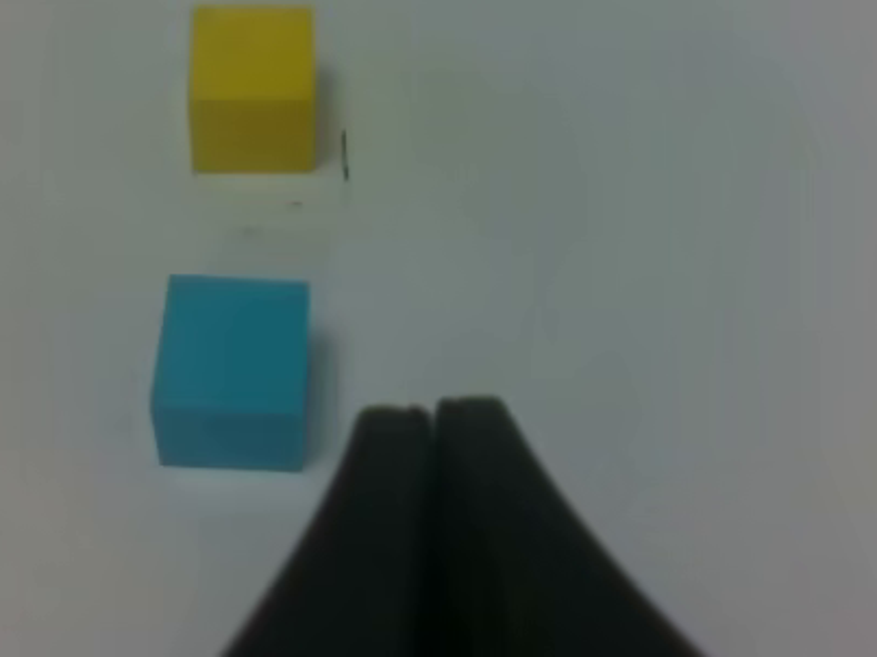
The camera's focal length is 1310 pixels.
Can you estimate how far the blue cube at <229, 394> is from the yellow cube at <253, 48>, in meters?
approximately 0.121 m

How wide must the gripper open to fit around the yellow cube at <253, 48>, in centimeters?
approximately 3.9 cm

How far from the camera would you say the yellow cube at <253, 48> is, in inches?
approximately 16.5 in

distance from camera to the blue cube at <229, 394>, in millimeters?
approximately 347 mm

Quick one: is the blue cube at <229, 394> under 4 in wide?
yes

